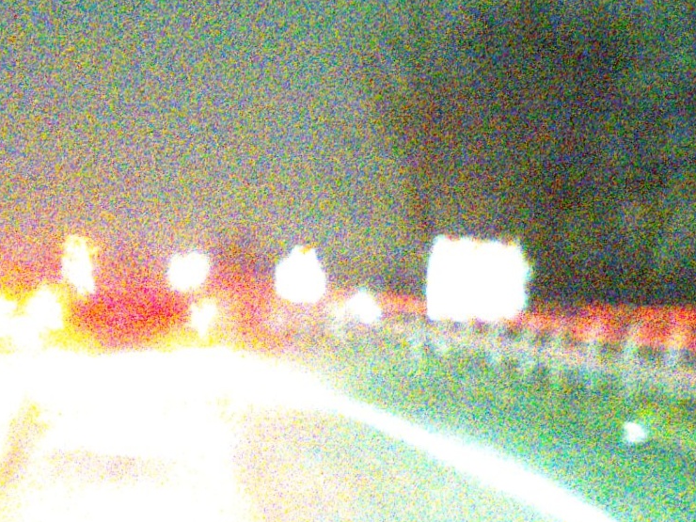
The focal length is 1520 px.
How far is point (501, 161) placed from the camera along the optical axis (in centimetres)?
2814

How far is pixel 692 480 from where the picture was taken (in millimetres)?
12389

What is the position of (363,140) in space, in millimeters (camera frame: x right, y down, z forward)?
(286, -2125, 28209)

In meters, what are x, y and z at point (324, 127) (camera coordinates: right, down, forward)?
(-0.56, -2.96, 35.36)

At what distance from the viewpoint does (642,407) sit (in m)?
18.3

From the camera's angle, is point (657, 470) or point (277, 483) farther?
point (657, 470)

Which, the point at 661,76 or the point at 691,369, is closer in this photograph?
the point at 691,369

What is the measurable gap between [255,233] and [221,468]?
23.2 metres

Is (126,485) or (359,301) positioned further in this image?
(359,301)

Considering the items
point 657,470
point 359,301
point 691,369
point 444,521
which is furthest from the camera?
point 359,301

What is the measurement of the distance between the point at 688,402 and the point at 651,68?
49.8ft

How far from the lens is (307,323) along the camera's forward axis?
3525cm

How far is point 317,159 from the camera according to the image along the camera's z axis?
35290mm

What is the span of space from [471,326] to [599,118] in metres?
4.33

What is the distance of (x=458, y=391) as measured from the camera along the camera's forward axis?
1107 inches

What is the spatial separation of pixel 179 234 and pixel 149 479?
30.3 metres

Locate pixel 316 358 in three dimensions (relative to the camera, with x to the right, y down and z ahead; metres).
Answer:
(-0.72, 2.16, 35.24)

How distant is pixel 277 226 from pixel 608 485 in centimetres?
2356

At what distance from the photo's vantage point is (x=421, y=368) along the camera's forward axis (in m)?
28.0

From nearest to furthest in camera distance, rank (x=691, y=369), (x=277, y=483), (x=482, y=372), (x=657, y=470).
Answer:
(x=277, y=483), (x=657, y=470), (x=691, y=369), (x=482, y=372)

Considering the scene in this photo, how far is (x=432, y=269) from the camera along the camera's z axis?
28.1 m

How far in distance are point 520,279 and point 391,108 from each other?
12.6ft

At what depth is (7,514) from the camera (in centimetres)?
1086
